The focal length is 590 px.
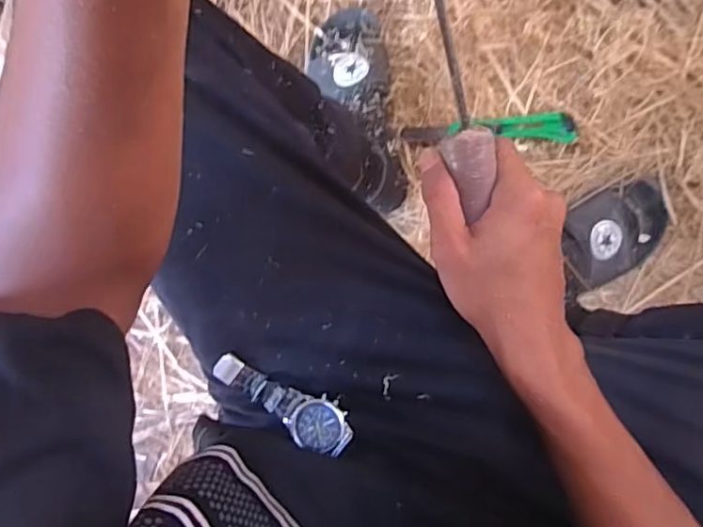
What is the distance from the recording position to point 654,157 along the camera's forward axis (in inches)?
26.84

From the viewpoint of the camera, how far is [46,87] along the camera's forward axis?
0.18 metres

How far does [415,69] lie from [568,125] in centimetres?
19.7

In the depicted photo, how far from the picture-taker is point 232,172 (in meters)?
0.37

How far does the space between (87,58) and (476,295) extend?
0.763ft

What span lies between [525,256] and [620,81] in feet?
1.49

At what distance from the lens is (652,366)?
439mm

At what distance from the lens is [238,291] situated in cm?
39.9

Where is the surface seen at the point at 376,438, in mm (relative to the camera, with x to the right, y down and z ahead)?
(18, 126, 431)

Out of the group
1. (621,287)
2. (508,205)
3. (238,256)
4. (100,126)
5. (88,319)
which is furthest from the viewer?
(621,287)

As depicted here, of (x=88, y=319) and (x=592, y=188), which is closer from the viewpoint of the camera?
(x=88, y=319)

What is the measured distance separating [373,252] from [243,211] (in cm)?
9.0

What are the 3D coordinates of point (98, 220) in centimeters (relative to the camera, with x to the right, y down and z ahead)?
(-9.4, -1.6, 21.9)

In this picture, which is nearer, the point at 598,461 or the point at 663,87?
the point at 598,461

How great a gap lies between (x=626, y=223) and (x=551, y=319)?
0.42 meters

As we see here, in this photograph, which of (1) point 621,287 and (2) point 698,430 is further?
(1) point 621,287

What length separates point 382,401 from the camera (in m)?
0.43

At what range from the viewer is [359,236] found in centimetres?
39.6

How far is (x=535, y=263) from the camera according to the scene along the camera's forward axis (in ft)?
1.07

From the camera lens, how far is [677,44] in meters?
0.66

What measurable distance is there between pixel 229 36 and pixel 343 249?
6.45 inches

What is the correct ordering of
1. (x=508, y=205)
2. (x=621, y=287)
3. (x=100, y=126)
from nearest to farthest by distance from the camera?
1. (x=100, y=126)
2. (x=508, y=205)
3. (x=621, y=287)

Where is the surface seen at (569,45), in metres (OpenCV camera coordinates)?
(0.249, -0.248, 0.684)
